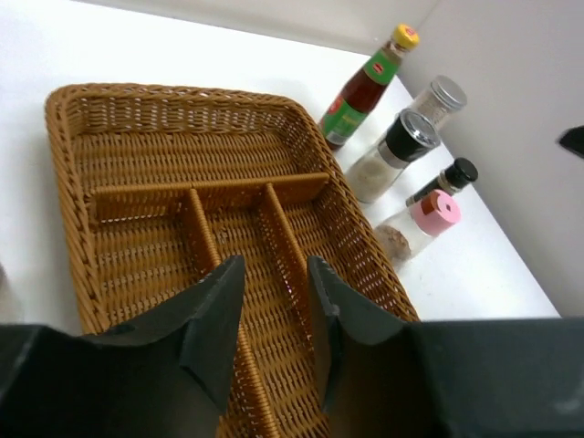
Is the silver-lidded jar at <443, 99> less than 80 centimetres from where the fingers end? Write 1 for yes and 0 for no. 1
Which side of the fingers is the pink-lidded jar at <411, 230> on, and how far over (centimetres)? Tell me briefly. Best guess: 15.9 centimetres right.
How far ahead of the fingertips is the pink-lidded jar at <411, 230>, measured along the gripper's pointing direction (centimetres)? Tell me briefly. 18.9 centimetres.
